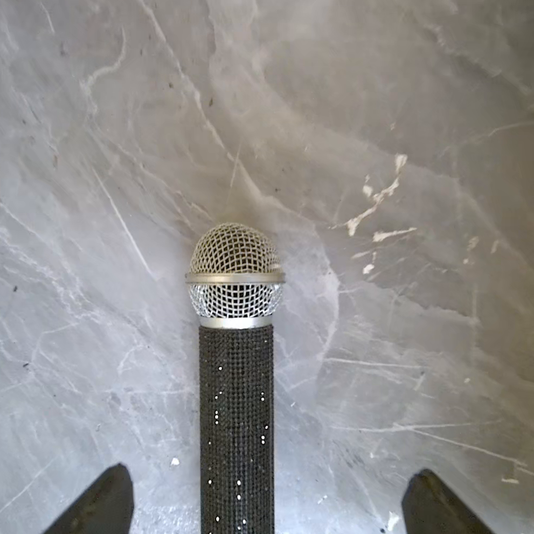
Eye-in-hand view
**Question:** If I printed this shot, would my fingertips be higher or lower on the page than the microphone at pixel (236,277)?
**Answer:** Lower.

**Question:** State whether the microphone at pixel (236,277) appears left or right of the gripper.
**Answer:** Left.

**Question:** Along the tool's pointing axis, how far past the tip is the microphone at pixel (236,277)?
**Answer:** Approx. 86 mm.

